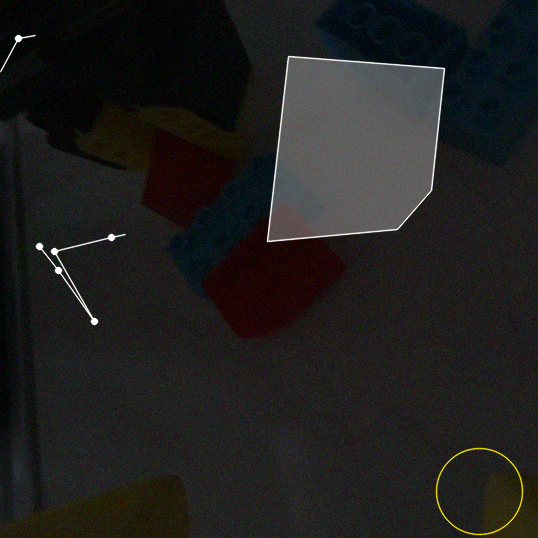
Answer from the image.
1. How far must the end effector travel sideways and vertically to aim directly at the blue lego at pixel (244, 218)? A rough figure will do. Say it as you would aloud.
left: thirty-five millimetres, then up: thirteen millimetres
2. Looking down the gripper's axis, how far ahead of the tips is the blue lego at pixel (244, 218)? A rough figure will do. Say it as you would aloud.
one hundred thirty-five millimetres
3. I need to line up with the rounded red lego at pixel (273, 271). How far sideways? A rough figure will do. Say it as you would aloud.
left: twenty-two millimetres
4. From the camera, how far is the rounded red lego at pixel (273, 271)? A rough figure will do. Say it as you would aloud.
one hundred ninety-seven millimetres
